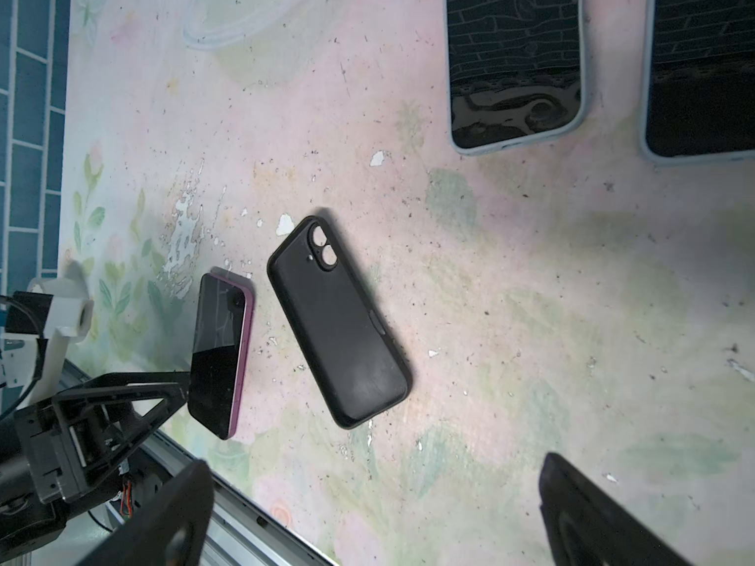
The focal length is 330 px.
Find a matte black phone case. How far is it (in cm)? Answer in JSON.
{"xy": [360, 371], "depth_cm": 25.8}
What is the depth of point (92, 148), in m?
0.470
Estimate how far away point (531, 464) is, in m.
0.201
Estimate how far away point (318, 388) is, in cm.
28.0
